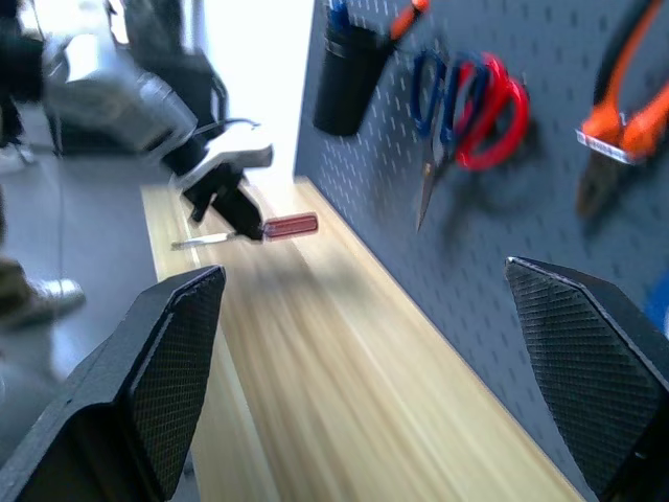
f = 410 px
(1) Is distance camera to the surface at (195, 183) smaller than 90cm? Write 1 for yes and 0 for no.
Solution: 1
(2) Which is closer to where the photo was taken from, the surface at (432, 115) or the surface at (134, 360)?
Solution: The surface at (134, 360).
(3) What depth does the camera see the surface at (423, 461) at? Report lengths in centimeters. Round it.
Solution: 34cm.
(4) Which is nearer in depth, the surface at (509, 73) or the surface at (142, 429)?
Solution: The surface at (142, 429).
